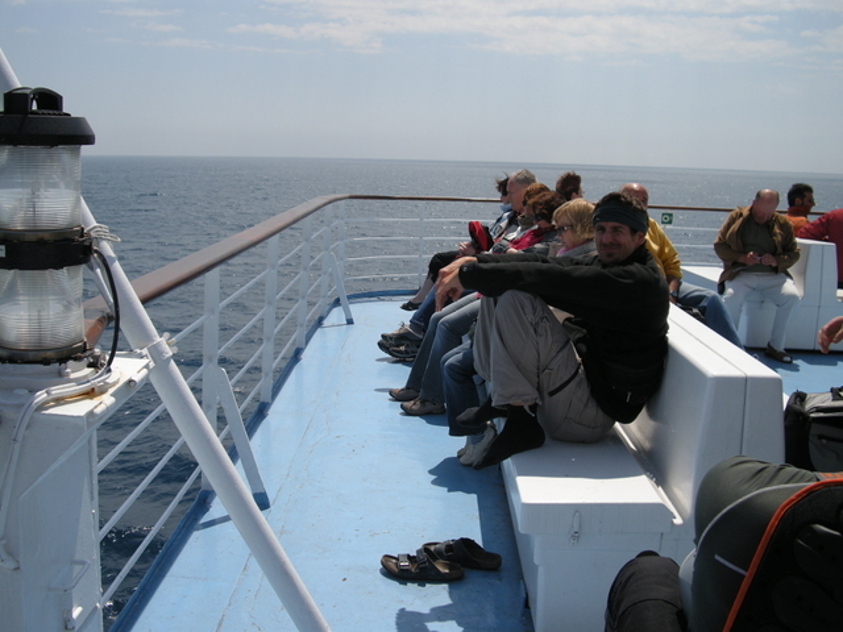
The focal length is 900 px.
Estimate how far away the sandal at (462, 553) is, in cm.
317.5
